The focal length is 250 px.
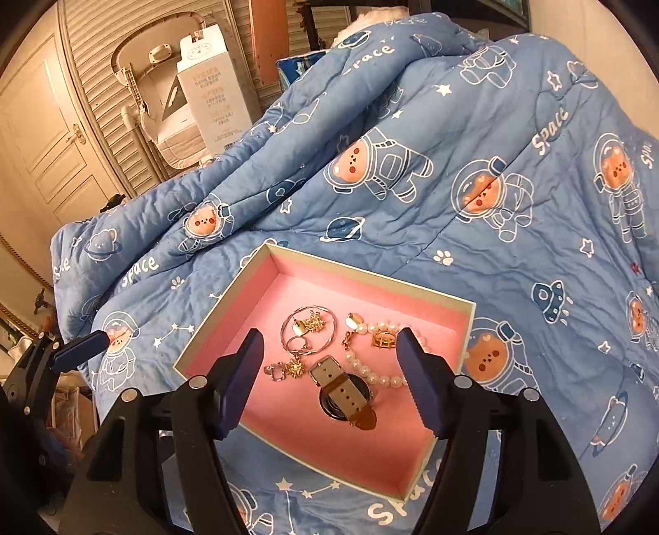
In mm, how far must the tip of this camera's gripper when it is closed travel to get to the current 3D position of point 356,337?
95

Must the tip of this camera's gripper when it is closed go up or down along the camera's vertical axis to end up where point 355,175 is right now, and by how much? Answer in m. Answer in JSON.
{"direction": "up", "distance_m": 0.130}

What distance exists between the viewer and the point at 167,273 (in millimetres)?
282

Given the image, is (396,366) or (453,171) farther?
(453,171)

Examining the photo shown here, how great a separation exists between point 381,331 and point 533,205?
222 millimetres

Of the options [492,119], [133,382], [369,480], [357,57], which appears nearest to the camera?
[369,480]

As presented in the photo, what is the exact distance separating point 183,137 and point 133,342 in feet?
3.307

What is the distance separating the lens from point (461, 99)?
175 mm

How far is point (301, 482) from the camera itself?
0.141 meters

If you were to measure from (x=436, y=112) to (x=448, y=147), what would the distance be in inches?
1.50

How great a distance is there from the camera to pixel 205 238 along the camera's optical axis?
29.6cm

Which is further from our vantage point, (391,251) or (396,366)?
(391,251)

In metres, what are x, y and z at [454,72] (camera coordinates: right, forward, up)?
(0.122, 0.168, 0.187)

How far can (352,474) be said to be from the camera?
5.57 inches

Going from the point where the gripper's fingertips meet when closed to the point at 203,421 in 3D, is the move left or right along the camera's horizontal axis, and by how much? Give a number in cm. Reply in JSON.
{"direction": "left", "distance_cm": 3.7}

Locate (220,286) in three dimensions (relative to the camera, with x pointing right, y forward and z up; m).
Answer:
(-0.126, 0.274, -0.024)

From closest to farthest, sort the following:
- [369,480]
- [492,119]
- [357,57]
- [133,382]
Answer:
[369,480]
[492,119]
[133,382]
[357,57]

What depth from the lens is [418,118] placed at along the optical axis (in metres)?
0.200

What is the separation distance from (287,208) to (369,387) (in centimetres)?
22.3

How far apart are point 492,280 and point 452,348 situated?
90mm

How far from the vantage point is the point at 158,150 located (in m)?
0.917

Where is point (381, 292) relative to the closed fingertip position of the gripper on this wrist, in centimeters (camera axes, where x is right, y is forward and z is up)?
(4.4, 8.4, 1.3)

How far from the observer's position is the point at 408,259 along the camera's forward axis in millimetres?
263

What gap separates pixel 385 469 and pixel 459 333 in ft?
0.419

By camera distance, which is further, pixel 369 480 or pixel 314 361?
pixel 314 361

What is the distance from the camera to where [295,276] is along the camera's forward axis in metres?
0.267

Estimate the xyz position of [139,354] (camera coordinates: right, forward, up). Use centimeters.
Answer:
(-21.9, 21.9, -10.3)
